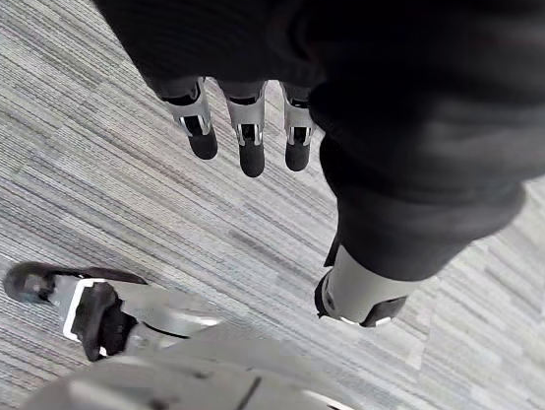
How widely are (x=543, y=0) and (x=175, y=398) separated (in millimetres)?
158

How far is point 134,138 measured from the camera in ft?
1.84

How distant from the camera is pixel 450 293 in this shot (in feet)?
2.57

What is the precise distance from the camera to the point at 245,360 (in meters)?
0.20

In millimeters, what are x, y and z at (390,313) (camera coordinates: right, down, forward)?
(48, 44, 119)

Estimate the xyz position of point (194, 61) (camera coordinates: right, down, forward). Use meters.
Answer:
(-0.022, -0.040, 0.085)

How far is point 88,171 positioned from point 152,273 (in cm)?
20.7

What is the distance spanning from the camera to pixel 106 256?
1.714 ft

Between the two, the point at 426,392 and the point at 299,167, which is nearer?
the point at 299,167

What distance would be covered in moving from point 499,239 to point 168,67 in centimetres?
107.4

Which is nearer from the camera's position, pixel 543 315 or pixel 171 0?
pixel 171 0

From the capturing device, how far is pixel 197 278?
56.3cm

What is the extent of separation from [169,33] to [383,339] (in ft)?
2.50

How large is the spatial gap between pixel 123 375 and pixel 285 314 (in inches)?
19.92

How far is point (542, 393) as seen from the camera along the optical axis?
0.83m

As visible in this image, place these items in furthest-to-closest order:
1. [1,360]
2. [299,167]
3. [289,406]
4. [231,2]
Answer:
[1,360] > [299,167] > [289,406] > [231,2]

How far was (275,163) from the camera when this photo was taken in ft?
2.15

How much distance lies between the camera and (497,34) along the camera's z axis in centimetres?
4.1

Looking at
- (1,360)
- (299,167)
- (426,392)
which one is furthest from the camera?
(426,392)

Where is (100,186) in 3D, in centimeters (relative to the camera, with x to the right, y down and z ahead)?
(-29.7, -3.1, 53.4)

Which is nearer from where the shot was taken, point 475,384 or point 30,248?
point 30,248

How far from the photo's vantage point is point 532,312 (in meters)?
0.87

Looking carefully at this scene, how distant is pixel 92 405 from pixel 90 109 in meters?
0.55
